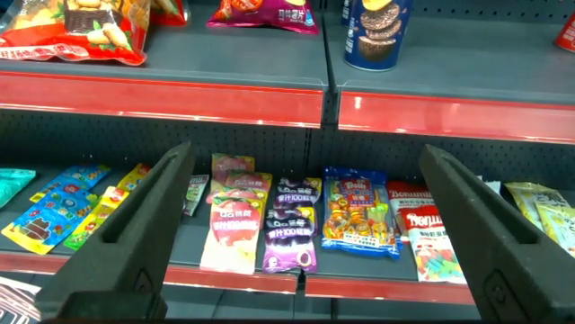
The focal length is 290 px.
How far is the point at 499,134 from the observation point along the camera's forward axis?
308 millimetres

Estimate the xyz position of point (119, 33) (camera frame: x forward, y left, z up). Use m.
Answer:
(0.320, 0.189, 0.149)

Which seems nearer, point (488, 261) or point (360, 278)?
point (488, 261)

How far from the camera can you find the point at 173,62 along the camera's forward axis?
13.07 inches

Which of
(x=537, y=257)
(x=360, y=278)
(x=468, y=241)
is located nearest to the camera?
(x=537, y=257)

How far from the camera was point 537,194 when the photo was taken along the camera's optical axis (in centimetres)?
75.5

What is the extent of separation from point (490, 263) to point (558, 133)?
12.70 inches

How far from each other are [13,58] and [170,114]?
19.5 centimetres

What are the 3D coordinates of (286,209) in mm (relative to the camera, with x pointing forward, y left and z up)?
(691, 8, -98)

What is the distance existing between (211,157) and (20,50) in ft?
1.544

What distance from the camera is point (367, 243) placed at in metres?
0.611

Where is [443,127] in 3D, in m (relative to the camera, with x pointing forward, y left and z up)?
(0.307, -0.162, 0.042)

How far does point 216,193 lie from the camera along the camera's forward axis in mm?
692

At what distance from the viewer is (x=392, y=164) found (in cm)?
76.7

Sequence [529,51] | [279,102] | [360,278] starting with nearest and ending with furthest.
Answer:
[279,102] < [529,51] < [360,278]

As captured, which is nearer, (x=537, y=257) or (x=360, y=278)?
(x=537, y=257)

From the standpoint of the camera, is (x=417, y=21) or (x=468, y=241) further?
(x=417, y=21)

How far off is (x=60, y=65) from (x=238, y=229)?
1.376ft

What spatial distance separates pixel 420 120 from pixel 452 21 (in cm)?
34.6

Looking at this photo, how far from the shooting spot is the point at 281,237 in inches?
24.84

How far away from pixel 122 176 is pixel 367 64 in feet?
2.334

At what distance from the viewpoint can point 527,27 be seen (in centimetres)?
51.1

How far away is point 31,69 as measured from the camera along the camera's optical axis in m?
0.314
